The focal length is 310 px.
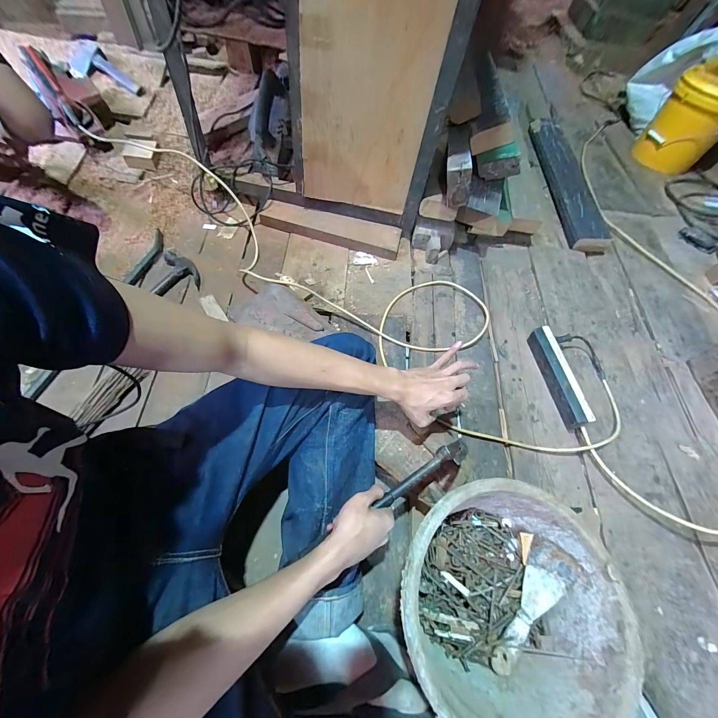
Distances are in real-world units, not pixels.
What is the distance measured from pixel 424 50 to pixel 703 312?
1.036 metres

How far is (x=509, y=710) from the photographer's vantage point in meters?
0.387

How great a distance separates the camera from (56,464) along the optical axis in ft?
0.801

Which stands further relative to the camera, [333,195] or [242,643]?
[333,195]

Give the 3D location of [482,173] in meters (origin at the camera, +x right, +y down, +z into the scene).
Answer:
(0.328, -0.491, 0.829)

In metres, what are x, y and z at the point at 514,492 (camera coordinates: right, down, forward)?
(0.217, 0.187, 0.438)

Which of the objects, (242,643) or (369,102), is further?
(369,102)

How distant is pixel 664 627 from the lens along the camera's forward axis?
547mm

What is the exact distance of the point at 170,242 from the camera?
2.728ft

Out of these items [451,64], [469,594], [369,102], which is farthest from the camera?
[369,102]

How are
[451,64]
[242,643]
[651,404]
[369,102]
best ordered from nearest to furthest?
1. [242,643]
2. [451,64]
3. [369,102]
4. [651,404]

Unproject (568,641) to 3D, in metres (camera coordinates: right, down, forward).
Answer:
(0.289, 0.389, 0.430)

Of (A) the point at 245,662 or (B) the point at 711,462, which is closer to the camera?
(A) the point at 245,662

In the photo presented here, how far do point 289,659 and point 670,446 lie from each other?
866 mm

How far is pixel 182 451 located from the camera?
43.4 cm

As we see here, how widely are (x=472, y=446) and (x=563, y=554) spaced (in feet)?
0.777

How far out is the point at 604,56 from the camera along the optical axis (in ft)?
5.274

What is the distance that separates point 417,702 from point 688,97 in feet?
6.001

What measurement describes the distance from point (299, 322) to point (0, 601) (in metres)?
0.538

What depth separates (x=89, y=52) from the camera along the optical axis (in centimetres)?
105.2

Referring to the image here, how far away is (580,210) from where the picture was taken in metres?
0.991

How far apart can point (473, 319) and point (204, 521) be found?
72.2cm

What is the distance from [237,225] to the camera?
884mm
